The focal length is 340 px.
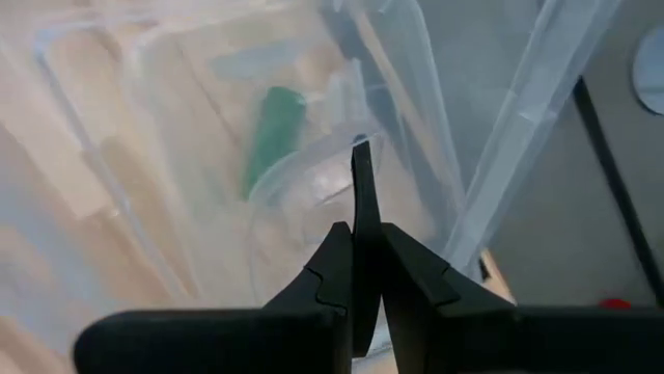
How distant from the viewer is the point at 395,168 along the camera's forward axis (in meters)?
0.396

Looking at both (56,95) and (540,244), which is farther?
(540,244)

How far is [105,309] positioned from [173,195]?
5.22 inches

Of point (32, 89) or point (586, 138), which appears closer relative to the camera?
point (32, 89)

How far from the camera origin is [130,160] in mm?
328

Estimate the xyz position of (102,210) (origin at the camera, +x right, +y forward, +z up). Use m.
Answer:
(-0.223, 0.327, -0.024)

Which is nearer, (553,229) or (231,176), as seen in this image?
(231,176)

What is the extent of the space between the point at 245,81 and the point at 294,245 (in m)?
0.181

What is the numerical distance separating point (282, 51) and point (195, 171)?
153mm

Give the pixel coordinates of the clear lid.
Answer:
(312, 187)

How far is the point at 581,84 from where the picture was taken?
4.650 feet

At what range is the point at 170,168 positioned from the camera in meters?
0.337

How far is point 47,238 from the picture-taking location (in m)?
0.319

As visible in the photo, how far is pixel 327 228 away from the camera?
0.381 metres

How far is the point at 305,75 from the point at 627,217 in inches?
73.85

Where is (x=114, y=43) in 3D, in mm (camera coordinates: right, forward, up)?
(-204, 315, 134)

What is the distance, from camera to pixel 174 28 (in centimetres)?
32.5

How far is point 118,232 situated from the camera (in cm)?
33.2
